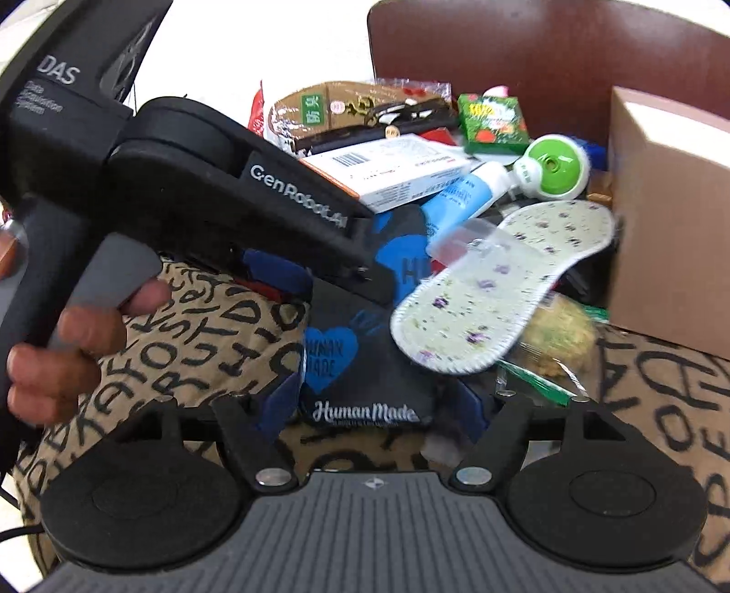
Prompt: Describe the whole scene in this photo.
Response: A black gripper held by a hand reaches over a pile of assorted items on a brown cloth printed with black lettering. The pile includes a black item with a blue heart and the words "Human Made", a pale flower-patterned insole, a white box and several colorful packages. A cardboard box stands on the right, with a dark reddish-brown panel behind the pile.

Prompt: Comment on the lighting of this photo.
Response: The scene is brightly lit, with a very pale, washed-out background at the upper left.

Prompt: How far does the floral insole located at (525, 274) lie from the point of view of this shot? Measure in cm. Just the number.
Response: 17.4

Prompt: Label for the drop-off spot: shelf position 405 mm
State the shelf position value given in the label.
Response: 405 mm

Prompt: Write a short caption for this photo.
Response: A hand-held gripper reaches into a pile of mixed items on a patterned cloth.

